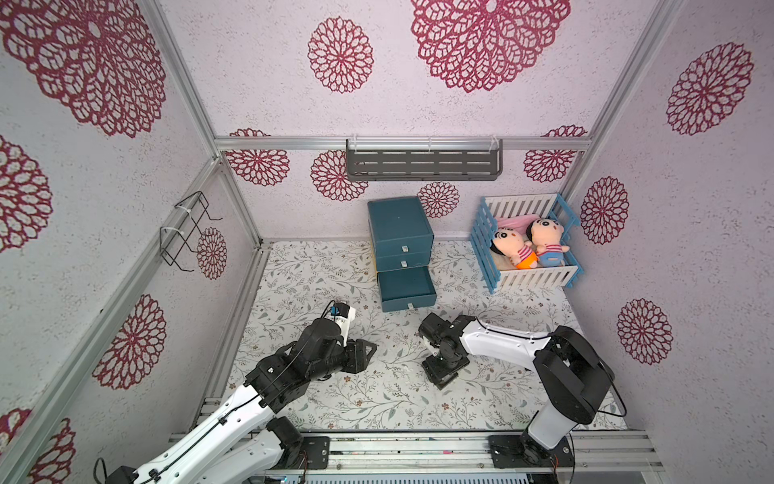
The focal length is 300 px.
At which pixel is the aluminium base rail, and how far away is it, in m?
(620, 451), 0.773 m
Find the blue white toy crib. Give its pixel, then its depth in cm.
(521, 240), 104.9 cm
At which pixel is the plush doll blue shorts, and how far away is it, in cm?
(545, 234), 104.2 cm
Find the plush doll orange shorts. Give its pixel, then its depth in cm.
(522, 253), 104.2 cm
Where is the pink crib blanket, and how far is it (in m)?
(521, 222), 1.148 m
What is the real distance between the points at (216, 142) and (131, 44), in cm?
29.5
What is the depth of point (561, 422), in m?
0.551
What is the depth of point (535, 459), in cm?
65.6
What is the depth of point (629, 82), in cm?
80.4
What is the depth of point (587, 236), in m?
1.013
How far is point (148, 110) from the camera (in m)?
0.710
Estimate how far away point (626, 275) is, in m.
0.853
